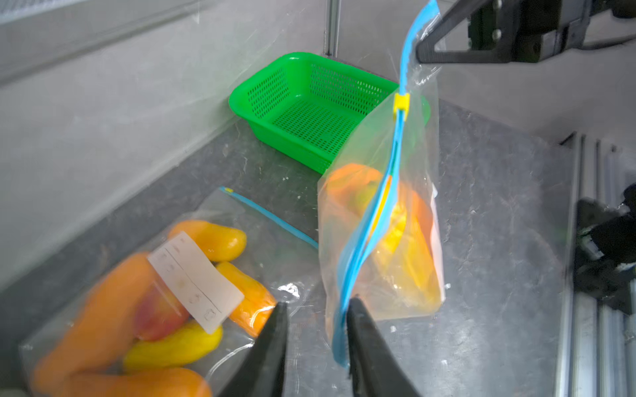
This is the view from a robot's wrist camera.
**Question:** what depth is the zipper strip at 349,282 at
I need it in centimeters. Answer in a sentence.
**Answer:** Seen from the camera, the zipper strip at 349,282 lies at a depth of 8.5 cm.

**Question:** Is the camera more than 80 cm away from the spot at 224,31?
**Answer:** nope

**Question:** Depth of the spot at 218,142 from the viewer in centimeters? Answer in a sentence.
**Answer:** The camera is separated from the spot at 218,142 by 52.1 cm.

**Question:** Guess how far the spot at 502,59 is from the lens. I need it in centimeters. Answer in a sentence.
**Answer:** The z-distance from the camera to the spot at 502,59 is 19.2 cm.

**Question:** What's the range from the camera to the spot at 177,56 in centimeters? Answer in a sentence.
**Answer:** The camera sees the spot at 177,56 at a depth of 42.5 cm.

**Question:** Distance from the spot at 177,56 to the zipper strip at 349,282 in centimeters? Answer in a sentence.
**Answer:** The segment joining the zipper strip at 349,282 and the spot at 177,56 has a length of 51.9 cm.

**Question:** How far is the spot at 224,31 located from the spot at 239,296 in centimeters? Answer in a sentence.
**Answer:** The Euclidean distance from the spot at 224,31 to the spot at 239,296 measures 49.7 cm.

